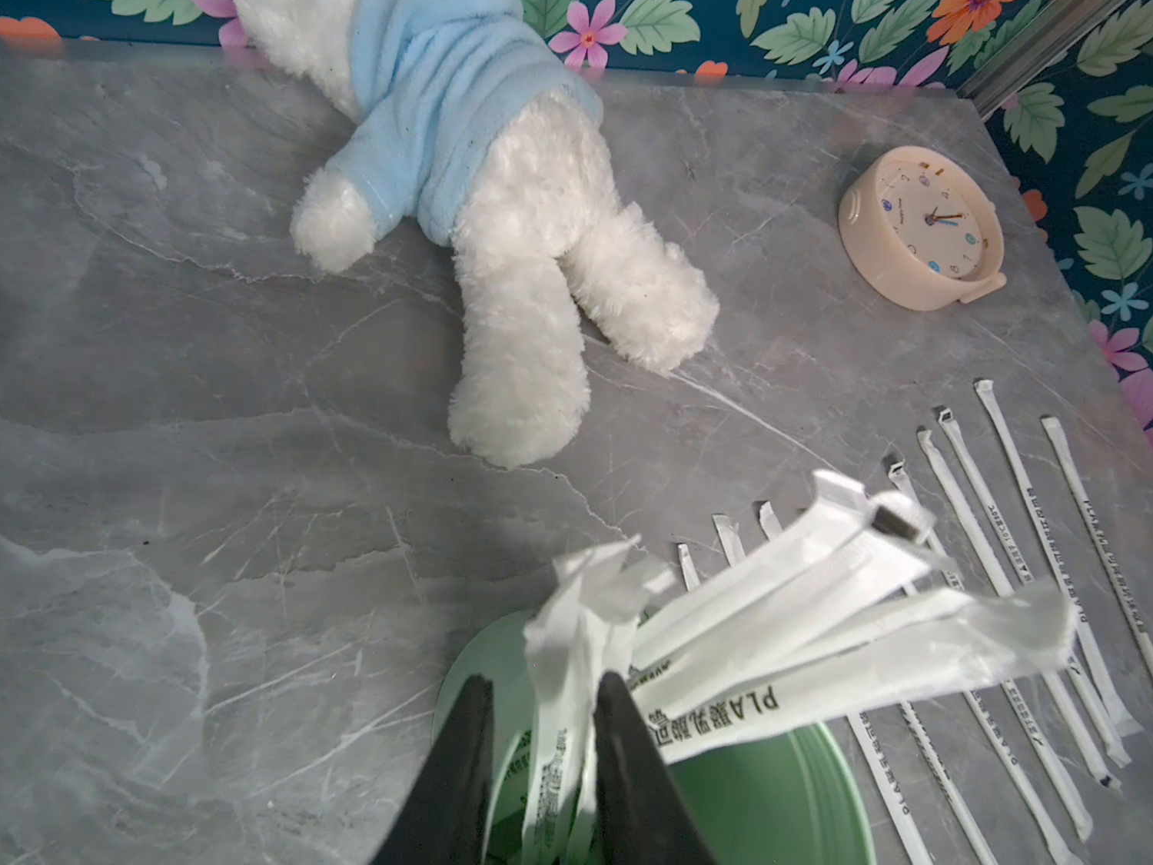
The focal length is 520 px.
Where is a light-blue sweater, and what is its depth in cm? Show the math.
Position in the image: (450, 62)
Opposite edges: (330, 161), (521, 14)
Span in pixels = sqrt((521 - 330)^2 + (161 - 14)^2) = 241 px
Physical span: about 11.5 cm
Depth = focal length * physical span / span in pixels = 520 * 11.5 / 241 = 24.8 cm
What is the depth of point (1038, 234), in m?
0.51
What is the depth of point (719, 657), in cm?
12.1
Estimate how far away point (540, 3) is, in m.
0.37
